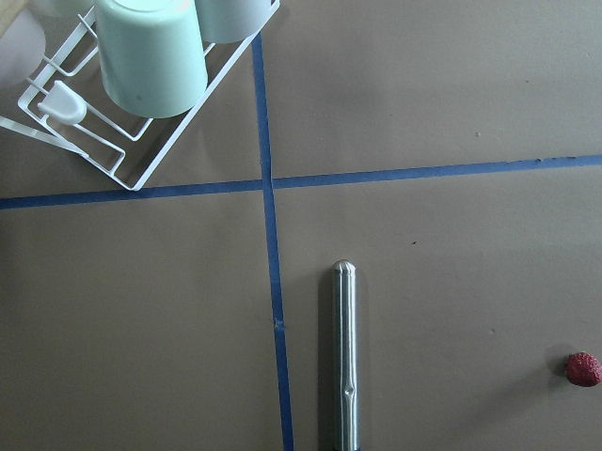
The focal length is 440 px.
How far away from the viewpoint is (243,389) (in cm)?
41.3

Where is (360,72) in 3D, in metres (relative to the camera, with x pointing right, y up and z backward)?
(0.056, 0.148, -0.416)

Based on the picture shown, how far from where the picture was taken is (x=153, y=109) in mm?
310

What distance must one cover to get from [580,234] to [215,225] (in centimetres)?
35.3

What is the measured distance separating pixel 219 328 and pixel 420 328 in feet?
0.628

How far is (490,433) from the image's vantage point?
16.65 inches

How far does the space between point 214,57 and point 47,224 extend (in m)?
0.219

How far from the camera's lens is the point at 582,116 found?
0.425 metres

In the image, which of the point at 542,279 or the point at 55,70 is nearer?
the point at 55,70

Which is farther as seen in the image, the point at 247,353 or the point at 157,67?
the point at 247,353

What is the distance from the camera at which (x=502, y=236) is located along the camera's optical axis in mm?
422

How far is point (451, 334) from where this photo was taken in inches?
16.57

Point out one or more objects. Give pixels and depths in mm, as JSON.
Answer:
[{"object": "steel muddler", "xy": [344, 358], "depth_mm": 400}]

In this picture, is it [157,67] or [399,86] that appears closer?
[157,67]

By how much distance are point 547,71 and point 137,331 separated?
0.464 meters

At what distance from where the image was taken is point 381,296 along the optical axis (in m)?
0.418

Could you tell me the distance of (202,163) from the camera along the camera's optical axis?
1.345ft

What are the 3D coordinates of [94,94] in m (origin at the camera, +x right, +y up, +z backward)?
(-0.191, 0.123, -0.403)
